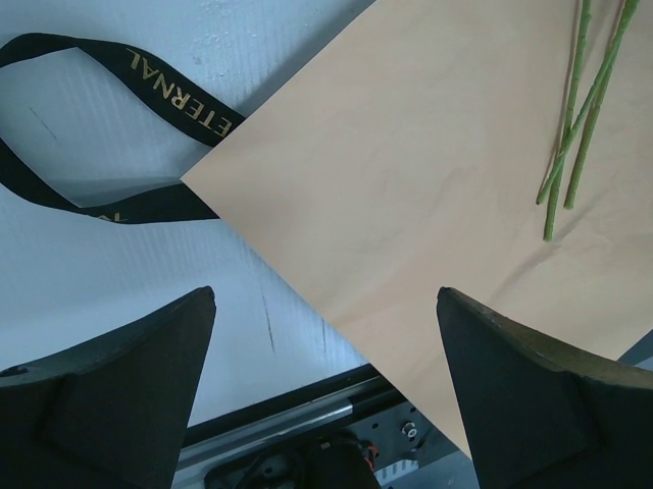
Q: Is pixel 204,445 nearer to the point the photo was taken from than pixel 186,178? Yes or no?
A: no
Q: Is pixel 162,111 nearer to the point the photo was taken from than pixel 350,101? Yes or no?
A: yes
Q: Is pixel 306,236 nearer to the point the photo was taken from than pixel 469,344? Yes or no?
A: no
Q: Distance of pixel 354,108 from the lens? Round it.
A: It's about 0.24 m away.
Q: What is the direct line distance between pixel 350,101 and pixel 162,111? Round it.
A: About 0.10 m, straight-line.
